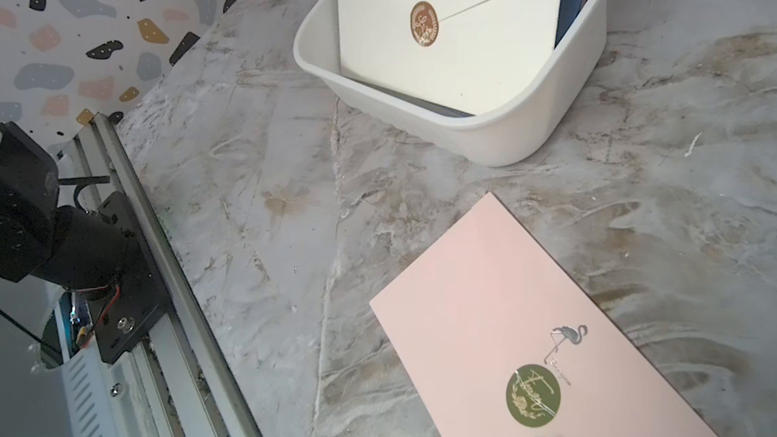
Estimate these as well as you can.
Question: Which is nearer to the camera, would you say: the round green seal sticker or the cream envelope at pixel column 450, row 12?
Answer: The round green seal sticker

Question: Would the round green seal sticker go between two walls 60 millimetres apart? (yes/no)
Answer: Yes

